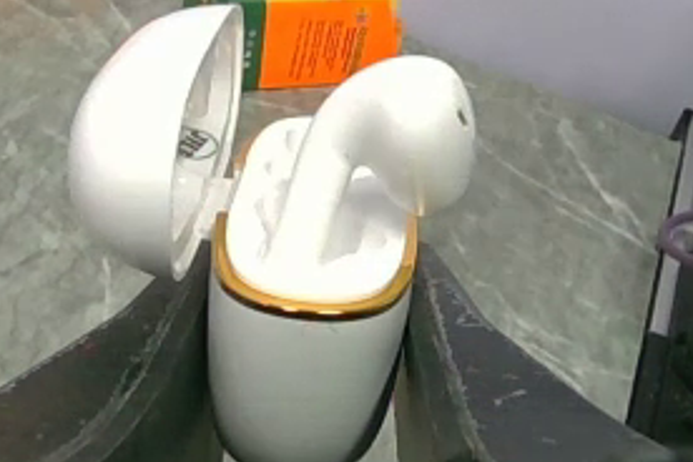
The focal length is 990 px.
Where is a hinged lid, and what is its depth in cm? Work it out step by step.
Pixel: (156, 114)
Opposite edges: (135, 265), (169, 16)
Size in the image = √((169 - 135)² + (265 - 16)²) = 251 px
Actual size ≈ 3.3 cm
Depth = focal length · actual size / size in the image = 990 · 3.3 / 251 = 13.0 cm
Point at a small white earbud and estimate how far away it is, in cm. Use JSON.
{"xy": [397, 119], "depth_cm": 11.9}
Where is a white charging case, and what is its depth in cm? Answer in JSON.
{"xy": [302, 365], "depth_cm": 11.7}
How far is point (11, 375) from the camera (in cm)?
41.9
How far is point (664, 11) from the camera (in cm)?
72.8
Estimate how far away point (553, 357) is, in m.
0.504
